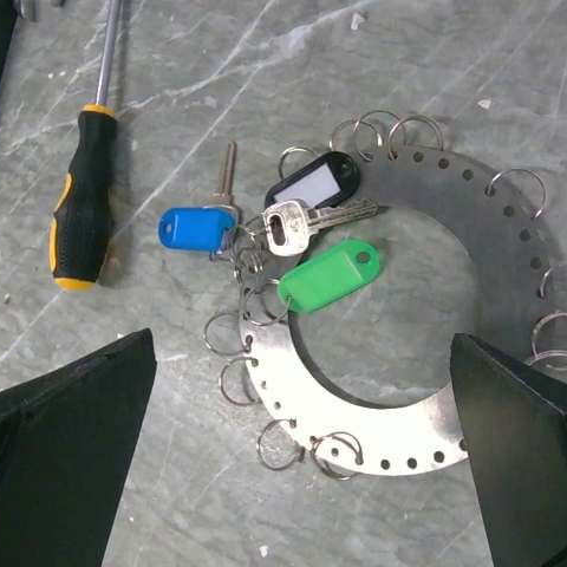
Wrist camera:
Sweeping a sheet leftward across the whole view, which ends up covered first: the blue-headed key located at (x=196, y=228) or the black tag located at (x=314, y=183)? The black tag
If a vertical crop line were drawn between the blue-headed key located at (x=196, y=228) and the black tag located at (x=314, y=183), which side, right or left, should you keep to retain the black tag located at (x=314, y=183)? Right
